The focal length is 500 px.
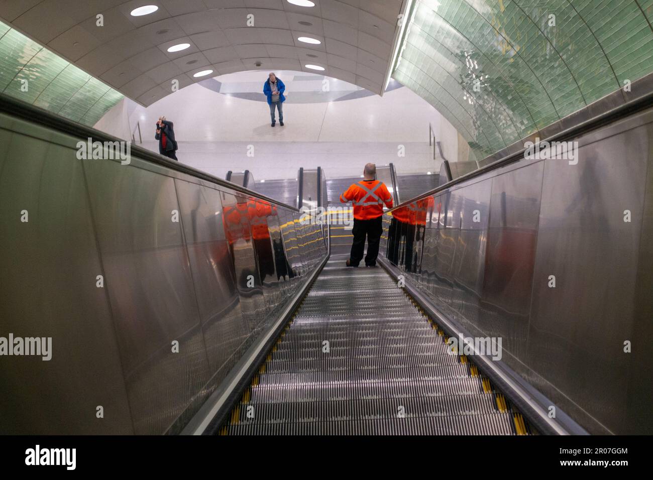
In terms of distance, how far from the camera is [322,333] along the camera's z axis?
4297 mm

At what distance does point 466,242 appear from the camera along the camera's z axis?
13.4 feet

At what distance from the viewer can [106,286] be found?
170 cm

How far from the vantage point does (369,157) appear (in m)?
23.6

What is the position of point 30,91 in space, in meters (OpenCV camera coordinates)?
(-8.34, -4.18, 13.99)

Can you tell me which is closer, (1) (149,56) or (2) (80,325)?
(2) (80,325)

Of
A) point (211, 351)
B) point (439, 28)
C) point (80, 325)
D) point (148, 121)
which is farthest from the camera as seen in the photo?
point (148, 121)

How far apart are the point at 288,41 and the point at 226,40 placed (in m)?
2.01

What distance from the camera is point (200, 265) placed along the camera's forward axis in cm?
278

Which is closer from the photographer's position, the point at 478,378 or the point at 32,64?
the point at 478,378

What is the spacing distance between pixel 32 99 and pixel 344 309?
13.4 metres

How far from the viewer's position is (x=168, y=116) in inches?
989

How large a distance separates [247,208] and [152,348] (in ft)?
8.07

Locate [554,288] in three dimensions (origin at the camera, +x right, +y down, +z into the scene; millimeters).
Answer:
(1074, 230, 2336)

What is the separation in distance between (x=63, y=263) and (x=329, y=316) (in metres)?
3.69

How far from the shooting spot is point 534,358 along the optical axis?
2533 mm

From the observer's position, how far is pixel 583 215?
212cm

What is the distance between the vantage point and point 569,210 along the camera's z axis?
2232 millimetres

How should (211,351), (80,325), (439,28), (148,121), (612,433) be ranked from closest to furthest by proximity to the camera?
(80,325) → (612,433) → (211,351) → (439,28) → (148,121)

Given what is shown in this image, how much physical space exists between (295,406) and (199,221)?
3.87 ft

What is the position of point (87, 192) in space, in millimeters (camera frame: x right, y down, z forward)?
(-805, -160, 1673)

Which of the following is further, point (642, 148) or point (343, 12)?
point (343, 12)

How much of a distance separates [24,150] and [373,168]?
294 inches
